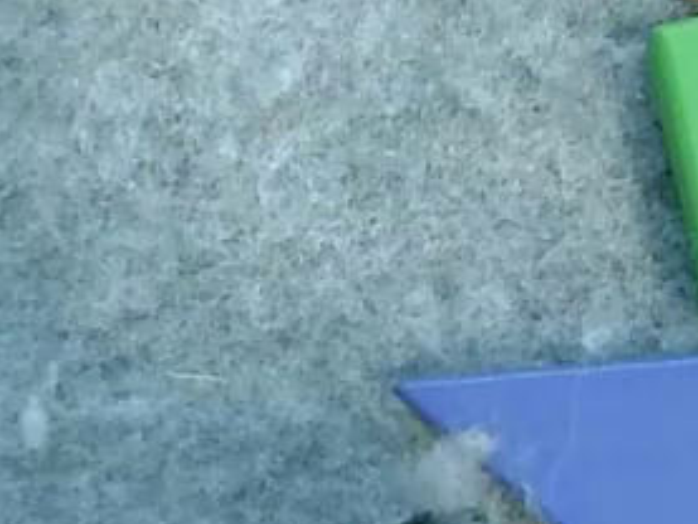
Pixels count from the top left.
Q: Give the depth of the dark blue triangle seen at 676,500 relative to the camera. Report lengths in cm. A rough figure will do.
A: About 12 cm from the camera.
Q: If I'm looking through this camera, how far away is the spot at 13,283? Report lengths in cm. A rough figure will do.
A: 15 cm.
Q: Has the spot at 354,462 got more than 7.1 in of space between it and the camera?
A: no
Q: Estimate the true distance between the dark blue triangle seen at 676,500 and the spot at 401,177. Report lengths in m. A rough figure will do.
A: Roughly 0.05 m.
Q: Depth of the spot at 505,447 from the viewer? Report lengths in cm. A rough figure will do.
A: It's about 13 cm away.
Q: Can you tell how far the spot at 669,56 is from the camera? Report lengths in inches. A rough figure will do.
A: Estimated at 5 in.
